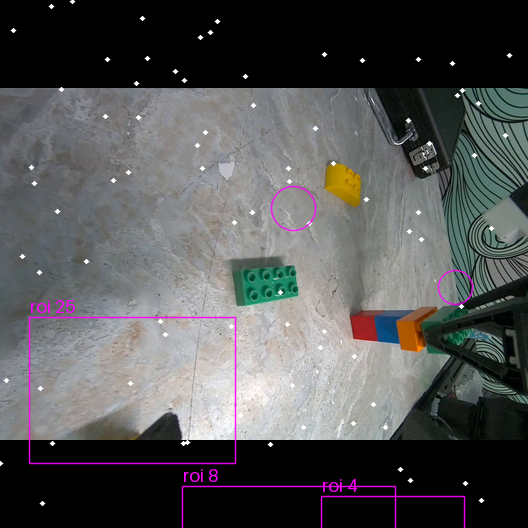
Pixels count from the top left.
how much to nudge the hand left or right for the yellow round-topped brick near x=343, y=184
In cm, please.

right: 7.0

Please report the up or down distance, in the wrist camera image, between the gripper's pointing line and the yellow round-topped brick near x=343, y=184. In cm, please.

up: 6.7

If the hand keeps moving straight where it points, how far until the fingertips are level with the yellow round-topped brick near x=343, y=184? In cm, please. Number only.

27.3

